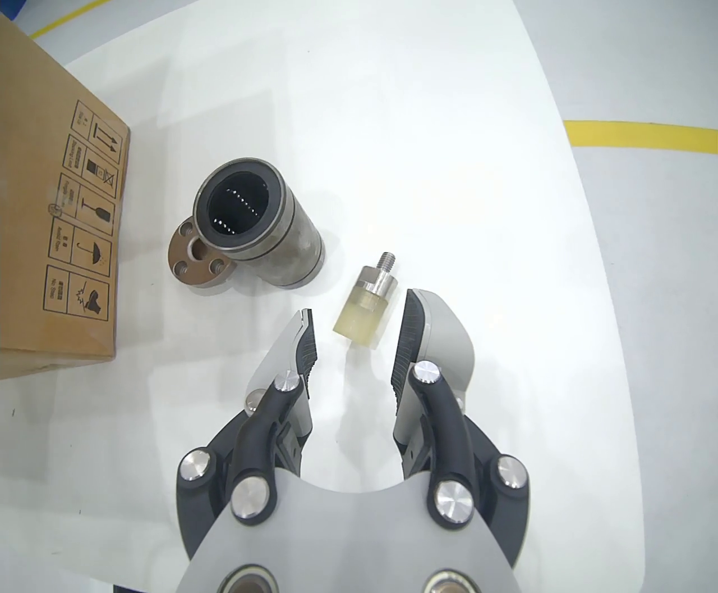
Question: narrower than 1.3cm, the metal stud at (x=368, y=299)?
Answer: No

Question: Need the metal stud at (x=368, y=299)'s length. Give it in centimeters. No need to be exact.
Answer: Around 6cm

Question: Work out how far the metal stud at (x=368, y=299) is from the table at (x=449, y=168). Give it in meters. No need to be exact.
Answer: Around 0.12m

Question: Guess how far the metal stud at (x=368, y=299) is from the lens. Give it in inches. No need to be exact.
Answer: Around 7in

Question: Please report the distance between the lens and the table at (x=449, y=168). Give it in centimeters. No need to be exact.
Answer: Around 20cm

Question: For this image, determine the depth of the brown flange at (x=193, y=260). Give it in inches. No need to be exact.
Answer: Around 8in

